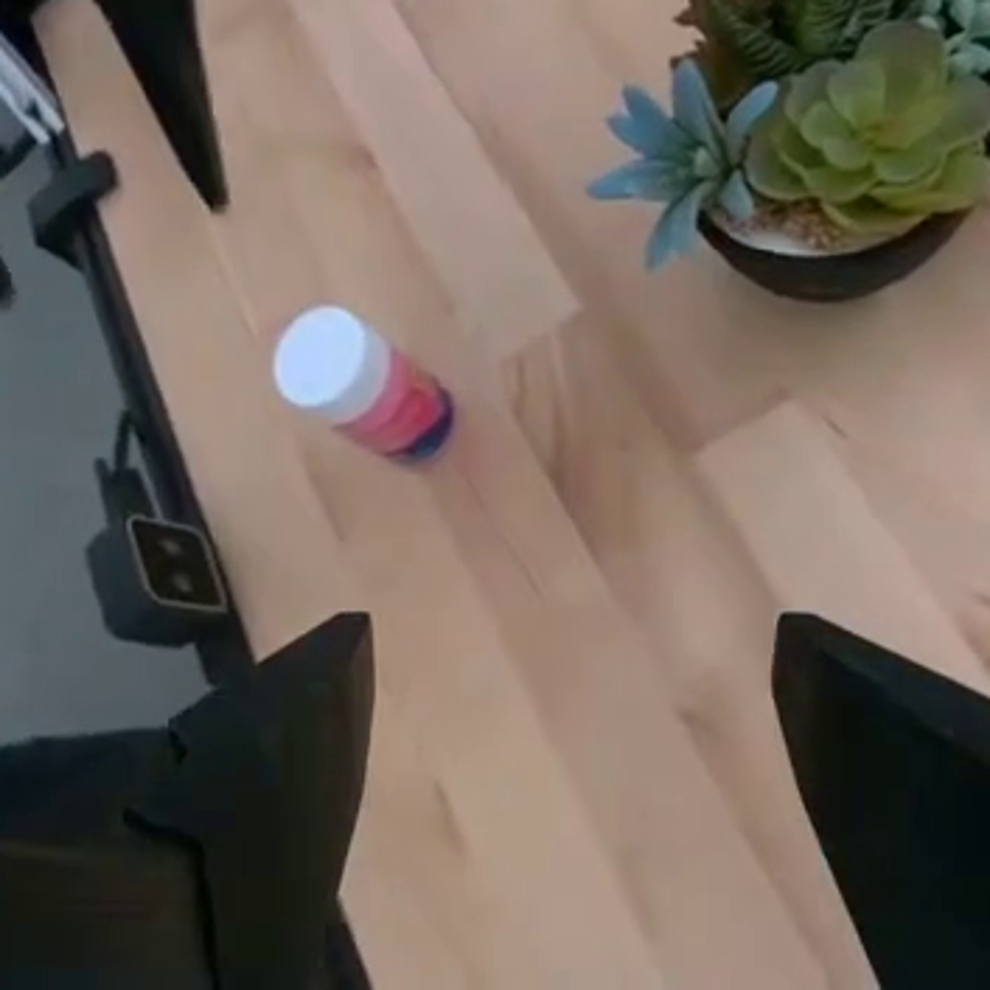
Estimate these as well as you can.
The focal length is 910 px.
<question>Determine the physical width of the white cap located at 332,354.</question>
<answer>0.042 m</answer>
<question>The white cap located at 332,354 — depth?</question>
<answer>0.318 m</answer>
